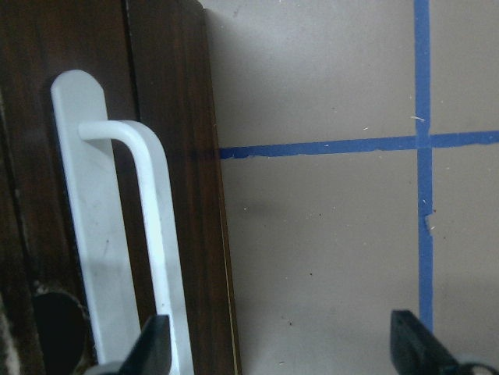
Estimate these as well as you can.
To get the tool pointing straight at the drawer at <175, 117>, which way do I go and by how much?
Left by 6.1 cm, then up by 9.5 cm
Along the tool's pointing axis, how far past the tip is the drawer at <175, 117>?
8.1 cm
